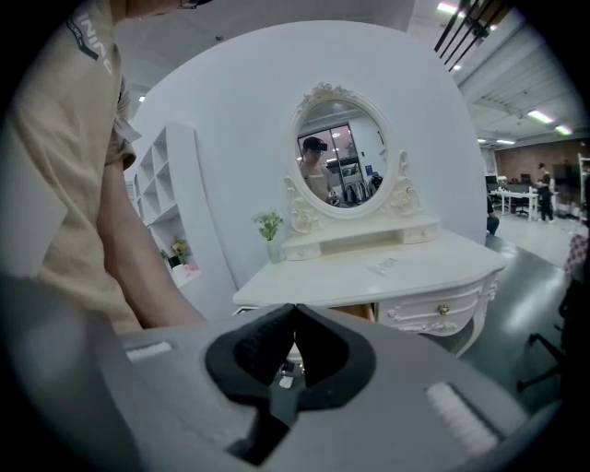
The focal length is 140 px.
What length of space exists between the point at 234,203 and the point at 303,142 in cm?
59.4

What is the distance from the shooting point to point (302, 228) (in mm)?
757

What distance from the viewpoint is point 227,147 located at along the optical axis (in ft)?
2.666

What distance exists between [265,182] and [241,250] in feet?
1.718

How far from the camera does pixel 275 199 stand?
0.801 m

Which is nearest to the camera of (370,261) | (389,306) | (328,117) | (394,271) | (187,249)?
(389,306)

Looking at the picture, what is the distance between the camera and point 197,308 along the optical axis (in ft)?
2.594

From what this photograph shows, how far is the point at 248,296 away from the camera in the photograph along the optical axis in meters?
0.479

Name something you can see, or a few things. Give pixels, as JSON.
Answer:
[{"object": "oval mirror", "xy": [339, 167]}]

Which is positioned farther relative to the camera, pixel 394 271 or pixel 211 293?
pixel 211 293

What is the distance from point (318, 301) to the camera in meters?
0.367

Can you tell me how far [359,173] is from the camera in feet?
2.106

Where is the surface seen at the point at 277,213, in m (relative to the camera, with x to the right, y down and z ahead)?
(-0.082, -0.109, 0.677)

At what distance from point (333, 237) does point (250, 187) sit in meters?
0.595

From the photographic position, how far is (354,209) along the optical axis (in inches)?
26.01

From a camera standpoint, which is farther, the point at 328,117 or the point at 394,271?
the point at 328,117

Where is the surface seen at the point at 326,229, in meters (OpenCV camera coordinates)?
(0.175, -0.034, 0.716)

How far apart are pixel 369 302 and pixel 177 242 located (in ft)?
5.410
